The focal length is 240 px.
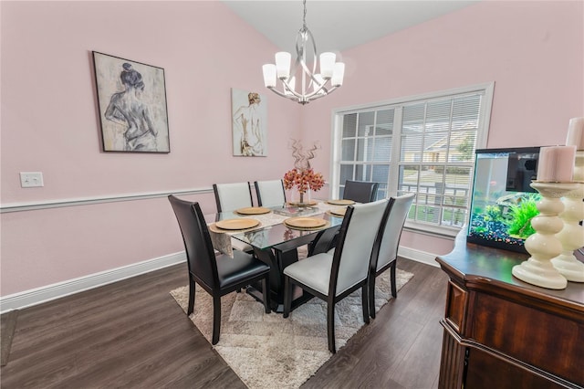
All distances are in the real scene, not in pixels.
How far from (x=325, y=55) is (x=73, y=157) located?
2342 millimetres

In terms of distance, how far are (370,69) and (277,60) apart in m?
1.87

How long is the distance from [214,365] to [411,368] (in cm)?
121

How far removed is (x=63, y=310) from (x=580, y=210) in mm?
3229

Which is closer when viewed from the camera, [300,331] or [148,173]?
[300,331]

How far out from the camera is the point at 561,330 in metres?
0.68

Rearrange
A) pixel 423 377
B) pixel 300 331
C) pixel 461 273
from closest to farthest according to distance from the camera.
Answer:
pixel 461 273 < pixel 423 377 < pixel 300 331

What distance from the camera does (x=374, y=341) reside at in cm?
166

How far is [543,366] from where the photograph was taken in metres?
0.71

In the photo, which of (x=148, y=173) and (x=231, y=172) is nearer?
(x=148, y=173)

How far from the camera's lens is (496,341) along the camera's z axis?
2.55 ft

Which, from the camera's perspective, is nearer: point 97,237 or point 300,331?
point 300,331

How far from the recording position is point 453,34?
2.53 metres

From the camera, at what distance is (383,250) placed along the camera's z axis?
1886 millimetres

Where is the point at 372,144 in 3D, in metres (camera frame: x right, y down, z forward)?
(1.15, -0.71, 3.40)

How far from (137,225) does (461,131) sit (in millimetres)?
3683

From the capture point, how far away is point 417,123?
296 centimetres

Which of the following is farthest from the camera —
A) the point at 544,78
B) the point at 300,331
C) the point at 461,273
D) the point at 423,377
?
the point at 544,78

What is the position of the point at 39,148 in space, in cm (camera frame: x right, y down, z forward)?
(-208, -38, 197)

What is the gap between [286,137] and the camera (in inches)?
156

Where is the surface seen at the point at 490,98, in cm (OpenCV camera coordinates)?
(196, -95, 236)

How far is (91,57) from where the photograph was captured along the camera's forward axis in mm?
2125

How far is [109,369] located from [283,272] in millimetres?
1203
